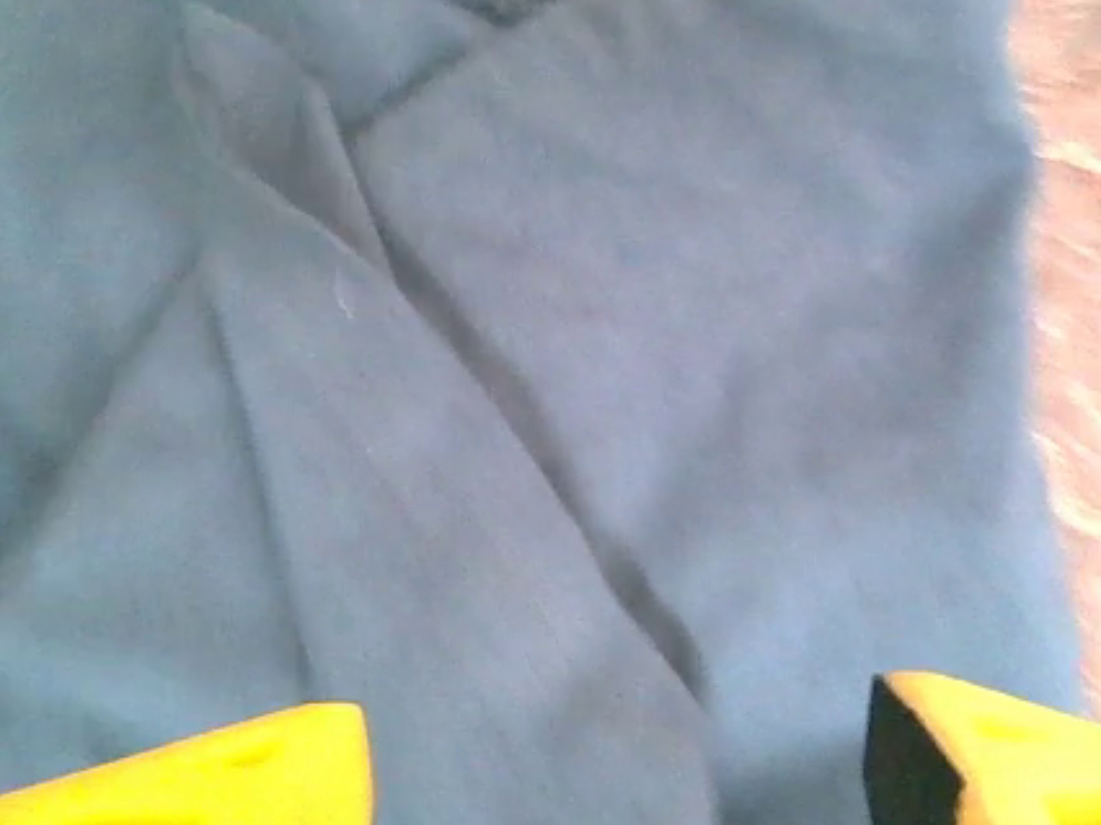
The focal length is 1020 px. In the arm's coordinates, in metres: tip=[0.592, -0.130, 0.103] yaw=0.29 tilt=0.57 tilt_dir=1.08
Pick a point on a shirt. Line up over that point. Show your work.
Shirt: pixel (564, 244)
Spot straight below the gripper: (421, 543)
Offset right in the image ≈ 0.025 m
Offset up in the image ≈ 0.049 m
Image right, in the arm's axes = (cos(yaw), sin(yaw)) = (cos(0.29), sin(0.29)) = (0.958, 0.286)
Image up, in the arm's axes = (-sin(yaw), cos(yaw)) = (-0.286, 0.958)
Move = offset right × image right + offset up × image up = 0.025 × (0.958, 0.286) + 0.049 × (-0.286, 0.958) = (0.010, 0.054) m
New position = tip + move = (0.592, -0.130) + (0.010, 0.054) = (0.602, -0.076) m
Distance to move = √(0.010² + 0.054²) = 0.055 m
Lined up before the move (within 0.02 m)? 0.055 ≥ 0.02, so no
